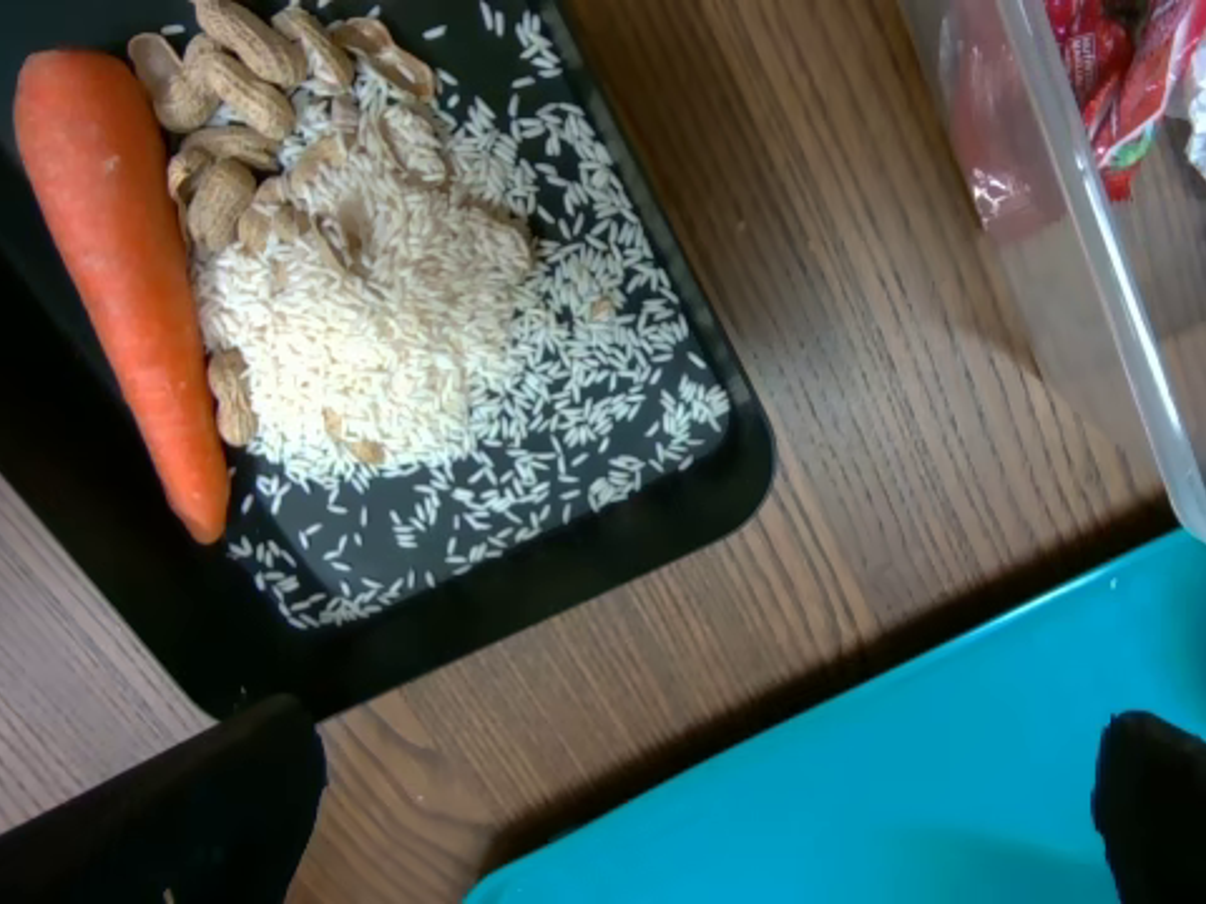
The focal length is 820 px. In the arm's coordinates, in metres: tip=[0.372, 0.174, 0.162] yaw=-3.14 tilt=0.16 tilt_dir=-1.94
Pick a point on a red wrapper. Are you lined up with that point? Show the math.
Red wrapper: pixel (1106, 74)
Spot straight below the gripper: (678, 402)
Gap right in the picture ≈ 0.107 m
Gap up in the picture ≈ 0.093 m
Picture right, in the arm's axes = (cos(yaw), sin(yaw)) = (cos(-3.14), sin(-3.14)) = (-1.000, -0.002)
Picture up, in the arm's axes = (-sin(yaw), cos(yaw)) = (0.002, -1.000)
Move = gap right × picture right + gap up × picture up = 0.107 × (-1.000, -0.002) + 0.093 × (0.002, -1.000) = (-0.107, -0.093) m
Goal = tip + move = (0.372, 0.174) + (-0.107, -0.093) = (0.265, 0.081) m
Length of the move = √((-0.107)² + (-0.093)²) = 0.142 m
Lined up (within 0.02 m)? 0.142 ≥ 0.02, so no
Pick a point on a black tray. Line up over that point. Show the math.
Black tray: pixel (657, 478)
Spot straight below the gripper: (678, 402)
Gap right in the picture ≈ -0.007 m
Gap up in the picture ≈ -0.025 m
Picture right, in the arm's axes = (cos(yaw), sin(yaw)) = (cos(-3.14), sin(-3.14)) = (-1.000, -0.002)
Picture up, in the arm's axes = (-sin(yaw), cos(yaw)) = (0.002, -1.000)
Move = gap right × picture right + gap up × picture up = -0.007 × (-1.000, -0.002) + (-0.025) × (0.002, -1.000) = (0.007, 0.025) m
Goal = tip + move = (0.372, 0.174) + (0.007, 0.025) = (0.379, 0.199) m
Length of the move = √(0.007² + 0.025²) = 0.026 m
Lined up before moving (within 0.02 m)? 0.026 ≥ 0.02, so no
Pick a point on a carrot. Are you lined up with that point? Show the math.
Carrot: pixel (129, 277)
Spot straight below the gripper: (678, 402)
Gap right in the picture ≈ -0.145 m
Gap up in the picture ≈ 0.039 m
Picture right, in the arm's axes = (cos(yaw), sin(yaw)) = (cos(-3.14), sin(-3.14)) = (-1.000, -0.002)
Picture up, in the arm's axes = (-sin(yaw), cos(yaw)) = (0.002, -1.000)
Move = gap right × picture right + gap up × picture up = -0.145 × (-1.000, -0.002) + 0.039 × (0.002, -1.000) = (0.145, -0.039) m
Goal = tip + move = (0.372, 0.174) + (0.145, -0.039) = (0.517, 0.135) m
Length of the move = √(0.145² + (-0.039)²) = 0.150 m
Lined up (within 0.02 m)? 0.150 ≥ 0.02, so no
